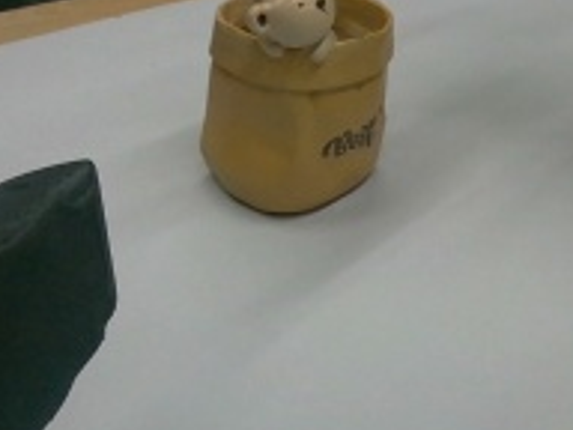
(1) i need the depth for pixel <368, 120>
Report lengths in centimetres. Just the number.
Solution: 28.2
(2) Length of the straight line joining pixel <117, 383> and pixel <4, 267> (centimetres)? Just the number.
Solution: 16.1
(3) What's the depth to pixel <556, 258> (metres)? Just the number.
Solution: 0.273
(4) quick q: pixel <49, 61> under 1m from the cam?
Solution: yes
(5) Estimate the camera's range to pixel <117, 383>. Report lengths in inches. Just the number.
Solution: 8.6
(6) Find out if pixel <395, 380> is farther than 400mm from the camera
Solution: no
